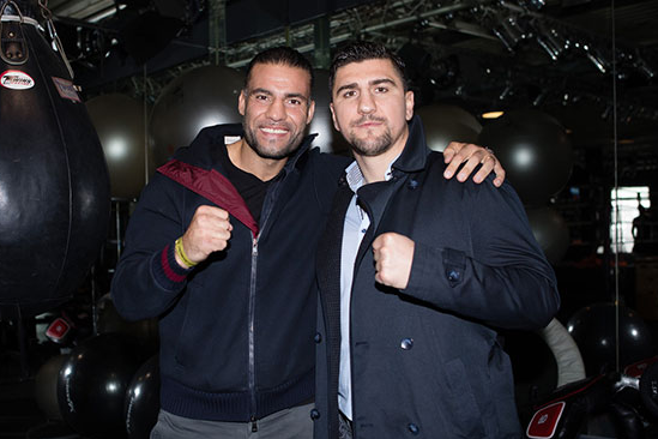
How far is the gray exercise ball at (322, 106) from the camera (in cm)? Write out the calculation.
Opposite edges: (314, 69), (335, 154)
Physical size: about 38.9 cm
Size in the image = sqrt((335 - 314)^2 + (154 - 69)^2) = 88 px
Focal length: about 650 px
Depth = focal length * physical size / size in the image = 650 * 38.9 / 88 = 287.3 cm
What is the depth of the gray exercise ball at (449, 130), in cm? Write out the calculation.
Opposite edges: (422, 127), (482, 127)
Physical size: about 35.8 cm
Size in the image = 482 - 422 = 60 px
Depth = focal length * physical size / size in the image = 650 * 35.8 / 60 = 387.8 cm
